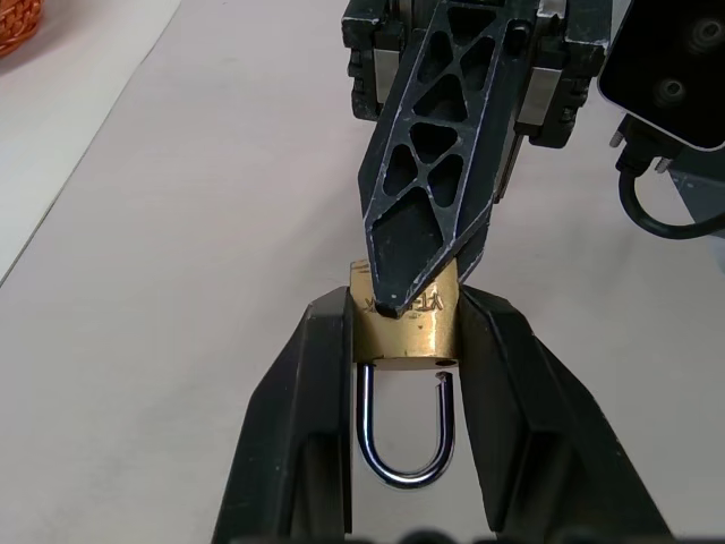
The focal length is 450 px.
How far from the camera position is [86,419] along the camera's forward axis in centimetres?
18.6

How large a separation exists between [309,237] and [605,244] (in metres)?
0.158

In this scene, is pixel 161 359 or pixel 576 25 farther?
pixel 161 359

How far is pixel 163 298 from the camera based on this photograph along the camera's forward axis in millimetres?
221

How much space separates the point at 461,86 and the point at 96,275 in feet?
0.706

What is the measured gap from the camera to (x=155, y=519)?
0.163 metres

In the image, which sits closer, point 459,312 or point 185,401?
point 459,312

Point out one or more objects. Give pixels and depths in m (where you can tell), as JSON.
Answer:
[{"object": "thin silver U-shaped shackle", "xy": [406, 436]}, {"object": "small shiny brass padlock", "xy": [406, 330], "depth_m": 0.083}]

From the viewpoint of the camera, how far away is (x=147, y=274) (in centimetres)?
23.0

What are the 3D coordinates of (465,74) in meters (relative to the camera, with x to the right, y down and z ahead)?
(0.022, -0.043, 0.095)

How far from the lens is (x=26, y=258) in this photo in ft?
0.787

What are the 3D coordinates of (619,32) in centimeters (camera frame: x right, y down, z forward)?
(7.1, -6.7, 12.2)

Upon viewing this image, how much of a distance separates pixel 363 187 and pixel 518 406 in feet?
0.172

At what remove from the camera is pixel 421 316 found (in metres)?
0.084

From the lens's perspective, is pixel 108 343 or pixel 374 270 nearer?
pixel 374 270

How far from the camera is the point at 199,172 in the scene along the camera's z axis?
27.6cm

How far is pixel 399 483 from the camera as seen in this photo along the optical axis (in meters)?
0.083

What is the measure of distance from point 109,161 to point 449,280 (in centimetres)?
27.8
